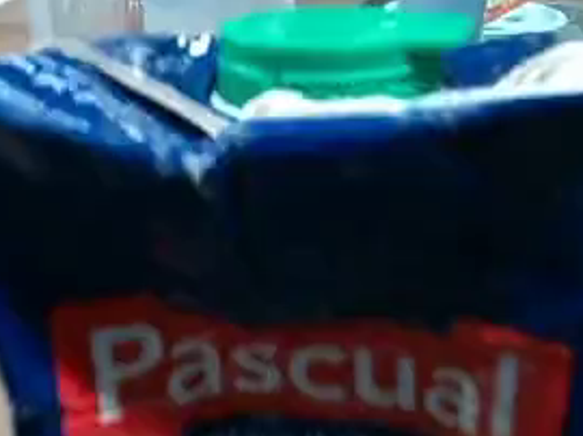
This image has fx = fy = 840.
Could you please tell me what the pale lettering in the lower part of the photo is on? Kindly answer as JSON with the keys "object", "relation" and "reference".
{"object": "pale lettering", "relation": "on", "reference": "red label"}
So how far is pixel (504, 223) from the milk carton @ (322, 396)? Tell me briefly.
It comes to 2.5 centimeters.
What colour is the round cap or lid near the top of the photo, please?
The round cap or lid is green.
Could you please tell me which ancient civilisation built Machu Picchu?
Machu Picchu was built by the Inca civilisation.
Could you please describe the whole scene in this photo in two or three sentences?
A dark blue package with the word "Pascual" in pale letters on a red label fills most of this blurry close-up. A round green cap or lid shows at the top of the package, and bright light falls on its upper edges. Some clear and pale objects are partly visible in the background.
